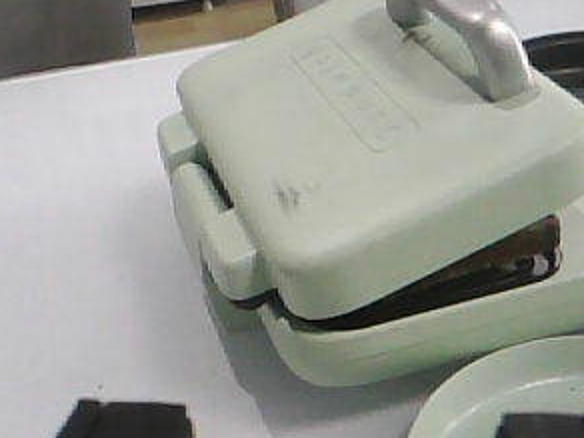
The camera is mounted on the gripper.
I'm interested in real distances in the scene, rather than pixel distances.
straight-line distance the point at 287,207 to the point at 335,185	2.5 cm
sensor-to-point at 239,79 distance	58.1 cm
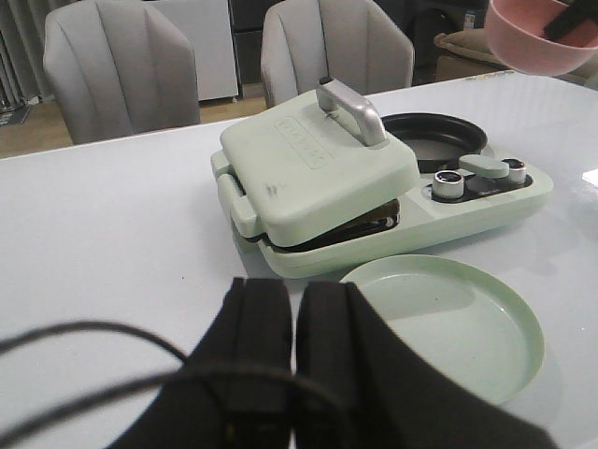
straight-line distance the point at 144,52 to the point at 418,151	132.0 cm
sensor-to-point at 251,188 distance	48.4 cm
